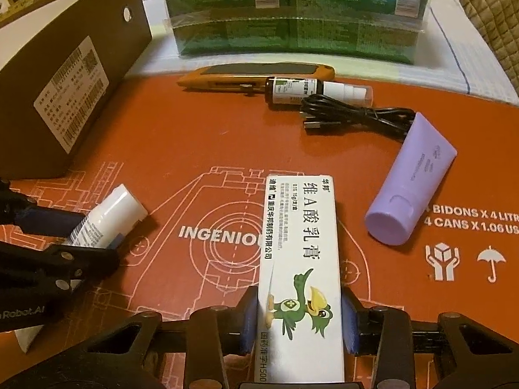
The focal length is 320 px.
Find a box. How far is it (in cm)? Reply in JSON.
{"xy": [298, 348], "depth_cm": 11.9}
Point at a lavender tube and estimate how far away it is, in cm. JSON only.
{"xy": [424, 158], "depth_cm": 19.8}
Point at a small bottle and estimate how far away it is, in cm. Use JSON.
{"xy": [282, 90], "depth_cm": 24.5}
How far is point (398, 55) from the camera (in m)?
0.29
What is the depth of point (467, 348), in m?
0.07
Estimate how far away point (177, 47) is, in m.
0.31
